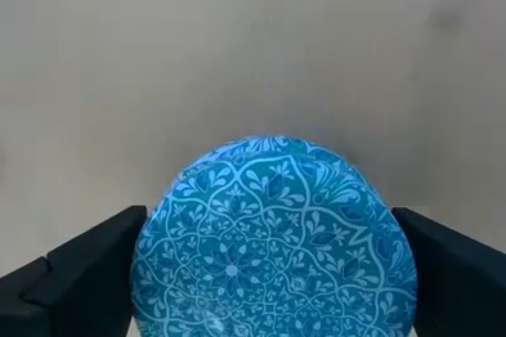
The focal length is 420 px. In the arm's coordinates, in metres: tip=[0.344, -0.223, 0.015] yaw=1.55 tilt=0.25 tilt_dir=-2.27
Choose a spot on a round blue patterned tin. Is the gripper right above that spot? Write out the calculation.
Round blue patterned tin: pixel (274, 259)
Spot straight below the gripper: (265, 225)
Offset right in the picture ≈ 0.005 m
Offset up in the picture ≈ 0.002 m
Picture right, in the arm's axes = (cos(yaw), sin(yaw)) = (cos(1.55), sin(1.55)) = (0.021, 1.000)
Picture up, in the arm's axes = (-sin(yaw), cos(yaw)) = (-1.000, 0.021)
Move = offset right × picture right + offset up × picture up = 0.005 × (0.021, 1.000) + 0.002 × (-1.000, 0.021) = (-0.002, 0.005) m
Goal = tip + move = (0.344, -0.223) + (-0.002, 0.005) = (0.342, -0.218) m
Distance to move = √((-0.002)² + 0.005²) = 0.005 m
Lined up (within 0.02 m)? 0.005 < 0.02, so yes
